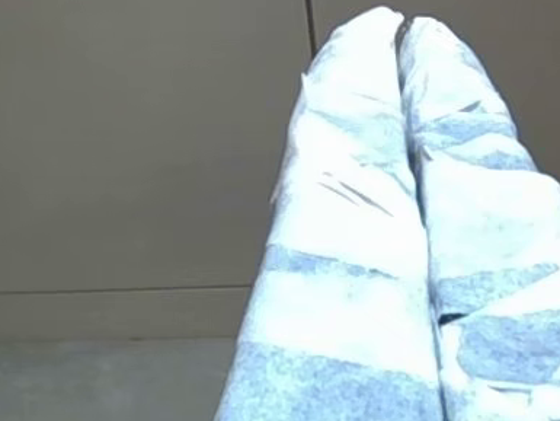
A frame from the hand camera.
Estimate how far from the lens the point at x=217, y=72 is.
I'd say 80 centimetres.
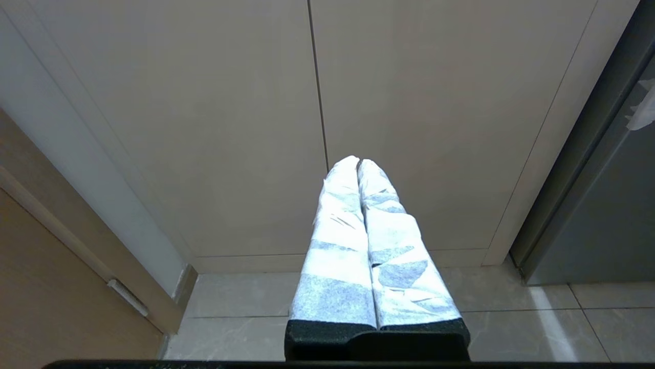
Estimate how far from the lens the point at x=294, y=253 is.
I'd say 104 centimetres.
